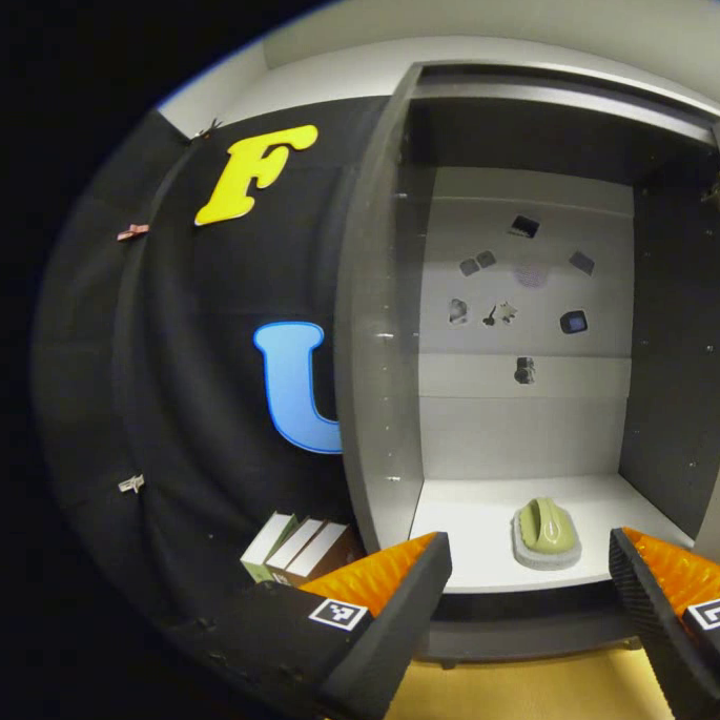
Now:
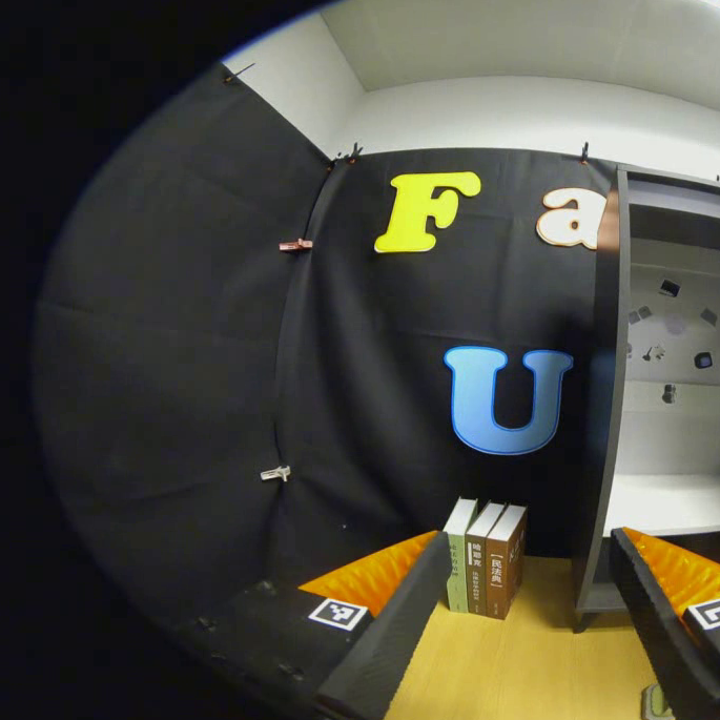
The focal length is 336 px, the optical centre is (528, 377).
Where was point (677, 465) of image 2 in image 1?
[545, 465]
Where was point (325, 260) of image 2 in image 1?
[156, 243]
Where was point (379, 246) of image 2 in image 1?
[200, 218]
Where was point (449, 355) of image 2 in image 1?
[259, 335]
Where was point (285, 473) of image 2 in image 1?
[137, 483]
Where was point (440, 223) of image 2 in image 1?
[262, 183]
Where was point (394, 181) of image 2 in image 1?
[232, 147]
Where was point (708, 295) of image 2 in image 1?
[582, 235]
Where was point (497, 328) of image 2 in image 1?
[312, 298]
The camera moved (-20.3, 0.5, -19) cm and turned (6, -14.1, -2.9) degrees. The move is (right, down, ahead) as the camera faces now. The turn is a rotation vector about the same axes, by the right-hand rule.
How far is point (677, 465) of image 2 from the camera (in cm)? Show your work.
Same point in image 1: (545, 465)
Lens distortion: too large to triangulate
Depth ≈ 73.1 cm
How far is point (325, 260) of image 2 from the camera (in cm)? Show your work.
Same point in image 1: (156, 243)
Lens distortion: too large to triangulate
Depth ≈ 77.0 cm
